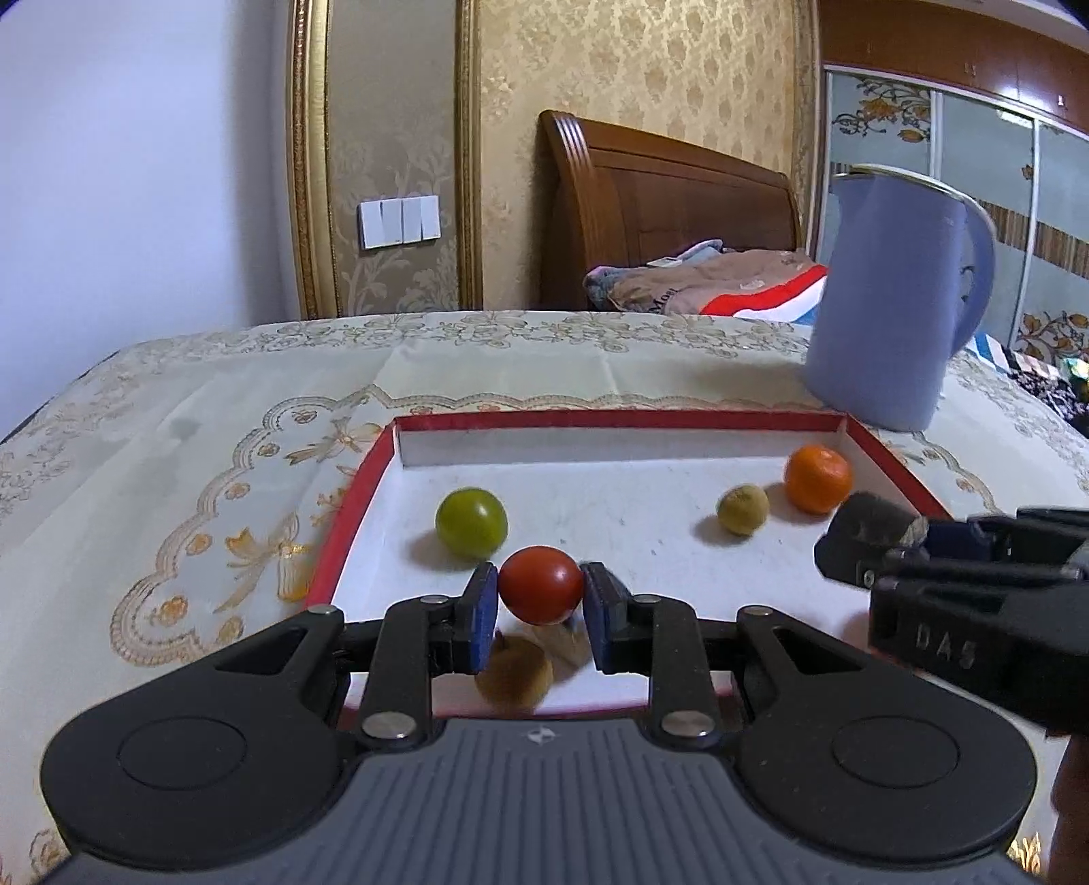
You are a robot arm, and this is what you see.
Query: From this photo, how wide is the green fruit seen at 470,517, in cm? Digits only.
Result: 3.5
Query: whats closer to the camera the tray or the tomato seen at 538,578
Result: tomato
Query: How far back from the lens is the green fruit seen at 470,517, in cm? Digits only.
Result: 23.7
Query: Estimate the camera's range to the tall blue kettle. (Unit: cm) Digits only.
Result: 35.7
